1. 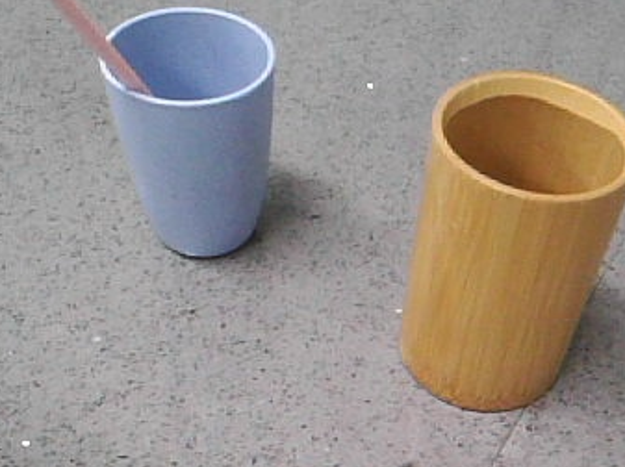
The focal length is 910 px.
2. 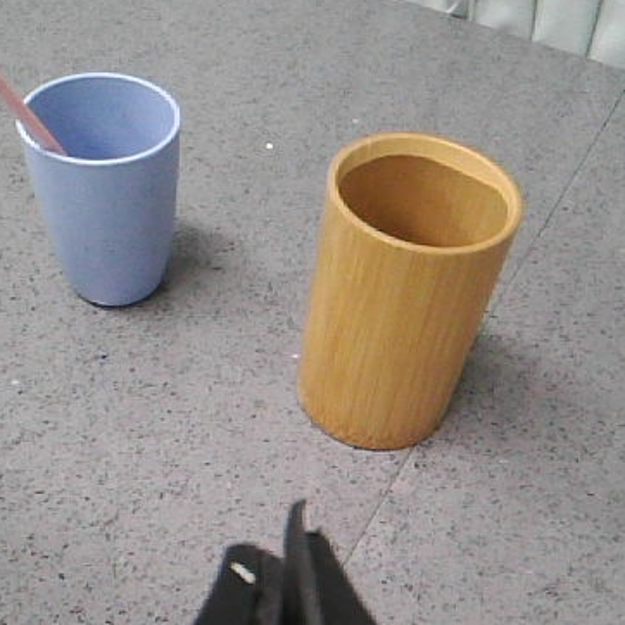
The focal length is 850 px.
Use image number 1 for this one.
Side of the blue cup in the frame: left.
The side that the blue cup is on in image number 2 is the left.
